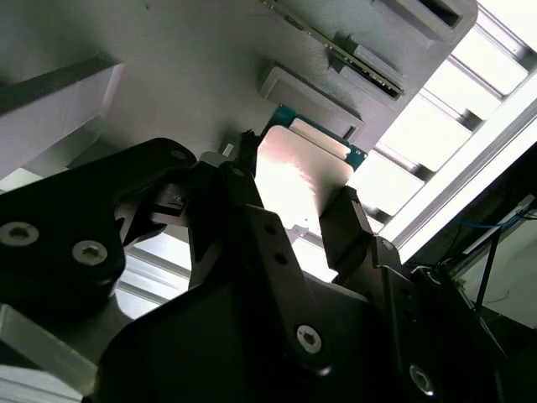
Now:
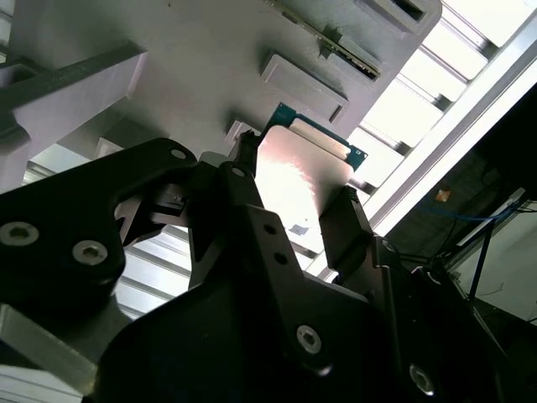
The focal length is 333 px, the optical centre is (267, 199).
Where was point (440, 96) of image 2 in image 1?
[468, 112]
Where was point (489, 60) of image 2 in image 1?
[529, 73]
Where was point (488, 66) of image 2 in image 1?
[528, 80]
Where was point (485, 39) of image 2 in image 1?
[524, 47]
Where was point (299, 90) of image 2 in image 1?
[305, 108]
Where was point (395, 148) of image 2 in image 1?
[413, 171]
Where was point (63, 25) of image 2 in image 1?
[20, 31]
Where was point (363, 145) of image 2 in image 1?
[378, 169]
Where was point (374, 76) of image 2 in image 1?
[396, 94]
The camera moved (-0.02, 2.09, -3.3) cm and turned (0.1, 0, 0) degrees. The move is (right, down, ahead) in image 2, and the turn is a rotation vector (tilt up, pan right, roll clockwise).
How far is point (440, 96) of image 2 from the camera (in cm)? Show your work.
In image 1: (468, 112)
Lens distortion: small
Corrected for the turn = (468, 112) rotated by (-0.1, 0, 0) degrees = (468, 113)
Parallax in x = 468 - 440 = 28 px
Pixels from centre = 468 - 267 = 201 px
Depth = (focal length × move right - pixels from centre × move ahead) / parallax = (333 × (-0.02) - 201 × (-3.3)) / 28 = (-6.66 - (-663.3)) / 28 = 656.64 / 28 = 23.5 cm
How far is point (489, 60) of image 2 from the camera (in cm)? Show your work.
In image 1: (529, 73)
Lens distortion: small
Corrected for the turn = (529, 73) rotated by (-0.1, 0, 0) degrees = (529, 74)
Parallax in x = 529 - 489 = 40 px
Pixels from centre = 529 - 267 = 262 px
Depth = (focal length × move right - pixels from centre × move ahead) / parallax = (333 × (-0.02) - 262 × (-3.3)) / 40 = (-6.66 - (-864.6)) / 40 = 857.94 / 40 = 21.4 cm
